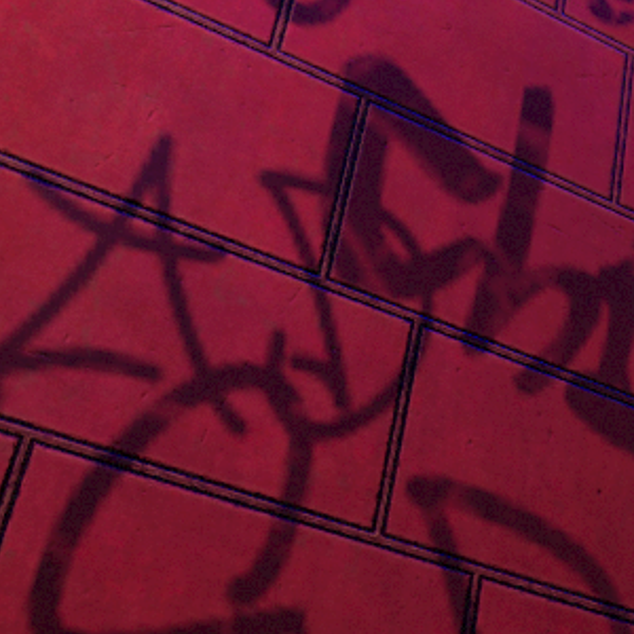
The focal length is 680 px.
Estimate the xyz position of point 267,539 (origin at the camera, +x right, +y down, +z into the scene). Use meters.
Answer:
(-0.11, 0.45, 1.35)

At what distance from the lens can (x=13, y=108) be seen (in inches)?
51.0

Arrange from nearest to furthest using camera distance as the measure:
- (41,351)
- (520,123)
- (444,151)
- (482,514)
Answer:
(41,351) → (482,514) → (444,151) → (520,123)

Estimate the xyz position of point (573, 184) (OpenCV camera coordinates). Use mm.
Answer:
(640, -341, 1939)

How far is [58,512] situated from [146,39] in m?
1.03

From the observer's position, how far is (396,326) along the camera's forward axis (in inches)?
62.9

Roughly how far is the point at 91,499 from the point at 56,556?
119 mm

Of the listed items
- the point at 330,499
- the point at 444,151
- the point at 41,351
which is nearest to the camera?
the point at 41,351

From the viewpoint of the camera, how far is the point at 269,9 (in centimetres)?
163

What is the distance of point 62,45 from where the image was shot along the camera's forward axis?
1374 mm

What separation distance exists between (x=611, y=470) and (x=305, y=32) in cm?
128

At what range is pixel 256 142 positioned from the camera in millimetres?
1538

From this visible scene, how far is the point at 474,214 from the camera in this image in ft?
5.81

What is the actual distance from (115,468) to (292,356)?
0.45m

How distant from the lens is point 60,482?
119 cm

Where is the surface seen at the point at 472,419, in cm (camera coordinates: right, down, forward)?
(33, 23, 163)

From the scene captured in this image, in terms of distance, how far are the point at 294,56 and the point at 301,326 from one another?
66 centimetres

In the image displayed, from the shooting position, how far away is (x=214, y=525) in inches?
51.5

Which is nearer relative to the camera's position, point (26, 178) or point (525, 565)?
point (26, 178)

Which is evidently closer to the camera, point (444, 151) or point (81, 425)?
point (81, 425)

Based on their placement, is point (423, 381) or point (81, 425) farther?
point (423, 381)

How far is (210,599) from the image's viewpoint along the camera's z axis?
4.18ft

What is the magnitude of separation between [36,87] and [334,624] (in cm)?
125
